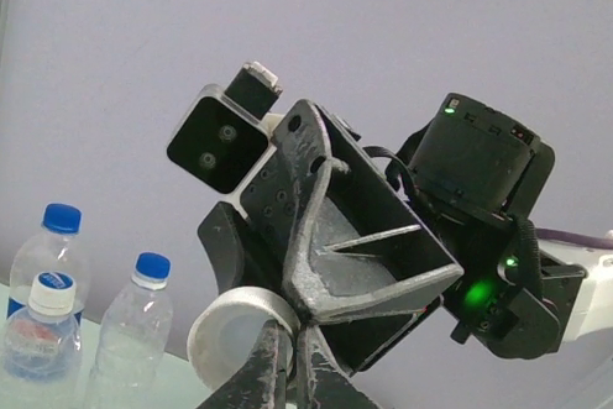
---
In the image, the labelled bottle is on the left.
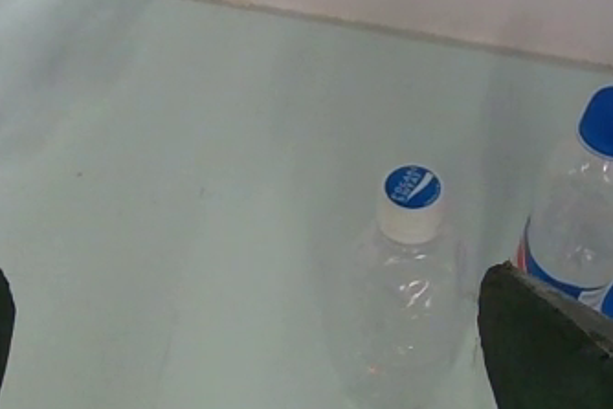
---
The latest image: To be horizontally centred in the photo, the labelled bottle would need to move left.
